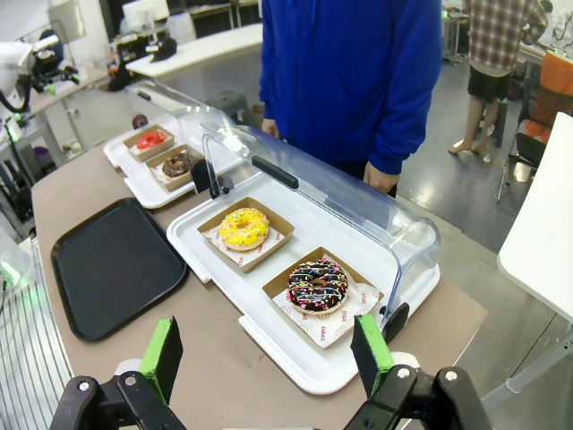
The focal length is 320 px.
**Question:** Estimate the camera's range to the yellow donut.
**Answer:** ~586 mm

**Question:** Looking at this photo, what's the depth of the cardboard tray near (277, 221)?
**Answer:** ~601 mm

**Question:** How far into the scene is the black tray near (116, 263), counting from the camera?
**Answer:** ~598 mm

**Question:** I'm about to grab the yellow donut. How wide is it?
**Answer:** ~92 mm

